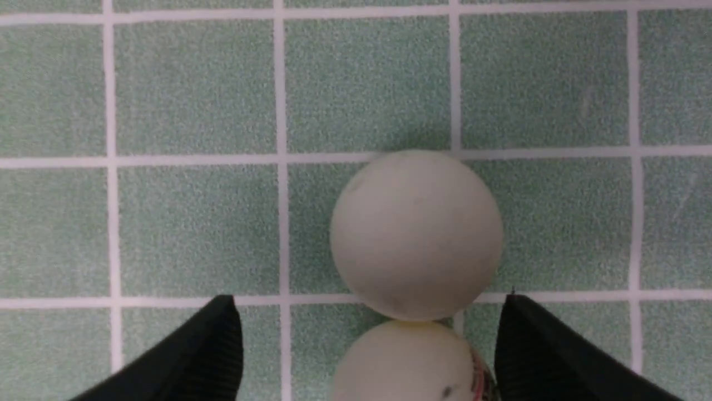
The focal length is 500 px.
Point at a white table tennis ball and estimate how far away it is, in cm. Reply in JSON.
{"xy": [416, 238], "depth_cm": 10.5}
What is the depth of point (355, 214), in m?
0.109
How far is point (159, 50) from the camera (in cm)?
13.9
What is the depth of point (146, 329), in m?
0.140
